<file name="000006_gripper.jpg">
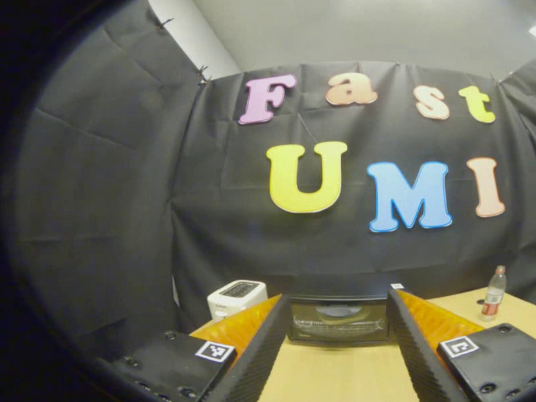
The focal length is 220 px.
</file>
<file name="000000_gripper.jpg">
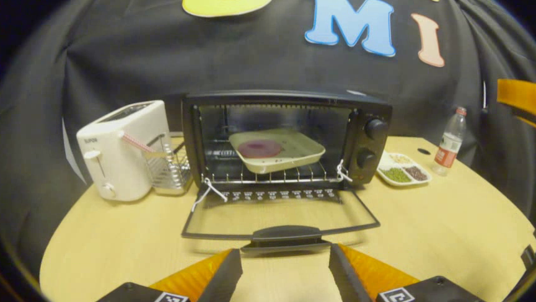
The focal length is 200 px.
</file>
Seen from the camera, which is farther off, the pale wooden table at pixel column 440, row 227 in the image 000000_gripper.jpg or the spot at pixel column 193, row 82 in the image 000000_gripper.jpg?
spot at pixel column 193, row 82 in the image 000000_gripper.jpg

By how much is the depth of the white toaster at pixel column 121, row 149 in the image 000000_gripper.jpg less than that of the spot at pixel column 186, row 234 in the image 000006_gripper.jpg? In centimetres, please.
77.9

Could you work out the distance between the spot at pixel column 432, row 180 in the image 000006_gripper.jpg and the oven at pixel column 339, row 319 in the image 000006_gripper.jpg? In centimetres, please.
71.8

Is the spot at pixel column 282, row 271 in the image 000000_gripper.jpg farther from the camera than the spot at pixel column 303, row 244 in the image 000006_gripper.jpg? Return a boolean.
false

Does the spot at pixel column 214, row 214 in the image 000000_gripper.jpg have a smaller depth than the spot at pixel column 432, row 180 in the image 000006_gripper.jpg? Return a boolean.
true

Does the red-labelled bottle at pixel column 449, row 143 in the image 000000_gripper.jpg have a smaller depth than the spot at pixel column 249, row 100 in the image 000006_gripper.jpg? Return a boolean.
true

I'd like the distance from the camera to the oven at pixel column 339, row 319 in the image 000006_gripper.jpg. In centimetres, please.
45.9

